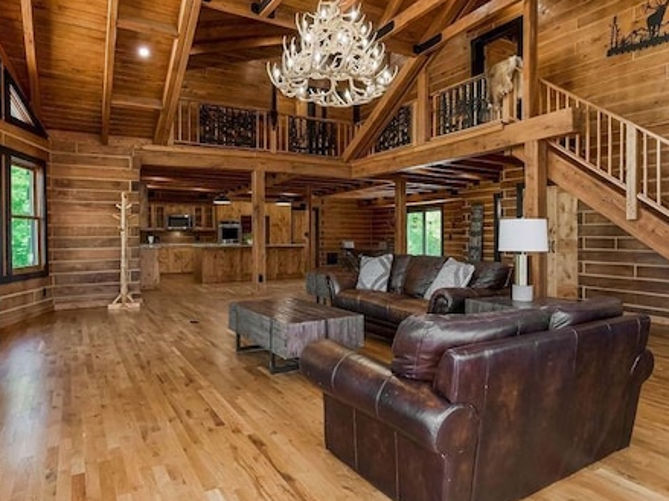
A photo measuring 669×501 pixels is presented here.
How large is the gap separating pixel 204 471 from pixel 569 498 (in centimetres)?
177

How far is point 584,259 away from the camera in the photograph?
6.69m

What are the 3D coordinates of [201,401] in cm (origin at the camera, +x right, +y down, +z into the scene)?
(-97, 109, 334)

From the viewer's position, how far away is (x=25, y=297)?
6.24 m

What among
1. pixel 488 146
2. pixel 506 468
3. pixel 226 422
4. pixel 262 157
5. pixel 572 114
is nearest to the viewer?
pixel 506 468

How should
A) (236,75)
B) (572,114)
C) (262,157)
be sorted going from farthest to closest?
(236,75), (262,157), (572,114)

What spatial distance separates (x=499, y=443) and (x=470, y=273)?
9.79 ft

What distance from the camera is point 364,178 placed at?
29.6 feet

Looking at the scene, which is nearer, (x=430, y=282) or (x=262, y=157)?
(x=430, y=282)

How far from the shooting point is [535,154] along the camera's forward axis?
5.36 metres

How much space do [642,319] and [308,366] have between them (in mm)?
1829

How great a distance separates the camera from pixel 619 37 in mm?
5918

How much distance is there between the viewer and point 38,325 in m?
5.82

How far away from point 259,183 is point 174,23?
3.07 m

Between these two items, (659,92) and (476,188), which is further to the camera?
(476,188)

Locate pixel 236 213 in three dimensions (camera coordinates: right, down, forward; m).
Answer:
(-2.92, -1.12, 13.25)

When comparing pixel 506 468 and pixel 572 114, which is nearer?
pixel 506 468

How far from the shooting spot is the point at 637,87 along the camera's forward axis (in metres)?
5.74

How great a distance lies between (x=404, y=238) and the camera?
30.6ft

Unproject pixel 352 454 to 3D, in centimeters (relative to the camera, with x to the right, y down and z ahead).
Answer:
(9, 103, 234)

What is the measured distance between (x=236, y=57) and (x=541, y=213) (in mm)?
6564

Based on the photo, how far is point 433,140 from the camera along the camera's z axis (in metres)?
6.95

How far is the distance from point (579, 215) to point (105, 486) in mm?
6795
